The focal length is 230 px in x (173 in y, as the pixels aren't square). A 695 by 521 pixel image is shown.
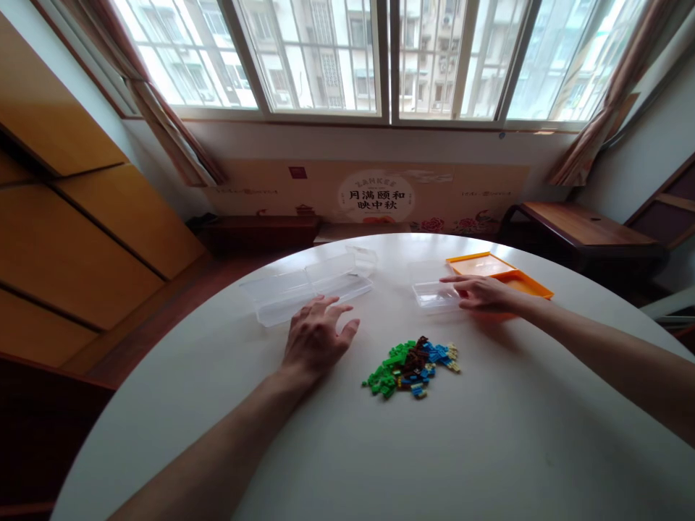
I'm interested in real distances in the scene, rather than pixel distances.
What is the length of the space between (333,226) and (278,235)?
0.427 meters

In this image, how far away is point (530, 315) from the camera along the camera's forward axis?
0.864 feet

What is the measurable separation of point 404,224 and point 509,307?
1755 mm

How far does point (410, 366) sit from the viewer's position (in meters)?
0.299

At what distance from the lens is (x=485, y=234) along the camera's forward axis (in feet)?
6.614

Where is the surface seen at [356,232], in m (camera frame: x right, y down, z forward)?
(0.089, -0.319, 2.006)

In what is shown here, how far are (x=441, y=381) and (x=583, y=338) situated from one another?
18.6cm

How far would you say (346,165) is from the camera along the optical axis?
5.537 feet

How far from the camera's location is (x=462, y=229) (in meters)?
1.964

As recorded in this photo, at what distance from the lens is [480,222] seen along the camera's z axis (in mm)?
1886

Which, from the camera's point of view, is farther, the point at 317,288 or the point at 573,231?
the point at 573,231

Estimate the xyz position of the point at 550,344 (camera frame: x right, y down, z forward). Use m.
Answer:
(0.293, 0.165, 0.275)

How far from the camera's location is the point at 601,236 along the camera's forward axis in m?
0.926

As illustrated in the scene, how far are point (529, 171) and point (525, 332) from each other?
1913mm

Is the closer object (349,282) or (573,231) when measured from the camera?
(349,282)

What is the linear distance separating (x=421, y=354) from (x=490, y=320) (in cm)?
13.5

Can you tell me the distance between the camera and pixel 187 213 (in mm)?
1997

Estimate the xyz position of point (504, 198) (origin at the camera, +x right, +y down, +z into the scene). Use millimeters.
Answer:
(1274, -690, 1658)

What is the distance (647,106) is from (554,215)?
92.1cm

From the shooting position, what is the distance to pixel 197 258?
1.786m
